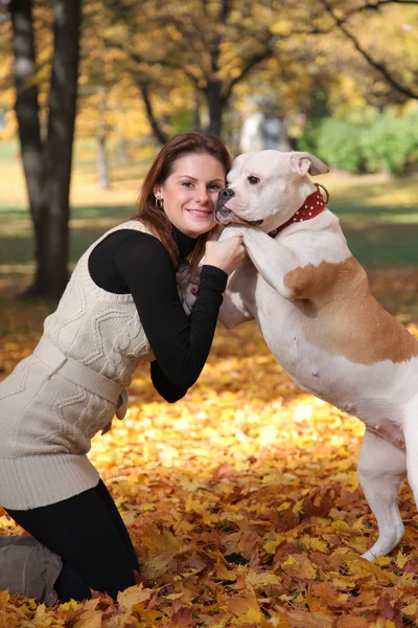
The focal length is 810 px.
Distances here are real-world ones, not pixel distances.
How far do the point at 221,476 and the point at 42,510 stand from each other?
2137mm

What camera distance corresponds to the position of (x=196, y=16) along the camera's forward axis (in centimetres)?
1727

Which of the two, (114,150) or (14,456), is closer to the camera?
(14,456)

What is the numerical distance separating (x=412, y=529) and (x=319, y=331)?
59.1 inches

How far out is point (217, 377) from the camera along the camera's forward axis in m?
8.44

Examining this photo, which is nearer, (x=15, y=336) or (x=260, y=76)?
(x=15, y=336)

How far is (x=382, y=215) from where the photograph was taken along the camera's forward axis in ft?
90.5

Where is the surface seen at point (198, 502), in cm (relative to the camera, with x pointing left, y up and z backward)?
(7, -113, -485)

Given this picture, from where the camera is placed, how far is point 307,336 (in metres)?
3.56

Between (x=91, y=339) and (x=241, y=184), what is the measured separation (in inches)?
37.1

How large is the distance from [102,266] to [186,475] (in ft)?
7.62

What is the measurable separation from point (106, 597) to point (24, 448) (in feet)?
2.42

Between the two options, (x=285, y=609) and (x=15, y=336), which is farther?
(x=15, y=336)

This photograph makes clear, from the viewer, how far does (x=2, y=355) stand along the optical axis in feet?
30.9

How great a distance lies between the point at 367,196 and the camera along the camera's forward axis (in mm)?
35281

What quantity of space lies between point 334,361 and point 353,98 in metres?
35.8

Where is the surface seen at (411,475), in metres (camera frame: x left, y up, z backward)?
(-0.86, -0.69, -3.45)

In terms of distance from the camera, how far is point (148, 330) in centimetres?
351

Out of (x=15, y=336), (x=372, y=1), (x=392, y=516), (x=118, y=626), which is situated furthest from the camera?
(x=372, y=1)

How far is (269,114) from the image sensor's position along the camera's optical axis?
3100 centimetres

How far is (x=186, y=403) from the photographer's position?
24.5ft

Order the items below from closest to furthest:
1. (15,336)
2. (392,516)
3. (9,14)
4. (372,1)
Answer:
(392,516) < (15,336) < (9,14) < (372,1)

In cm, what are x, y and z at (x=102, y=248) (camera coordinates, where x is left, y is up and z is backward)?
(48, 29, -364)
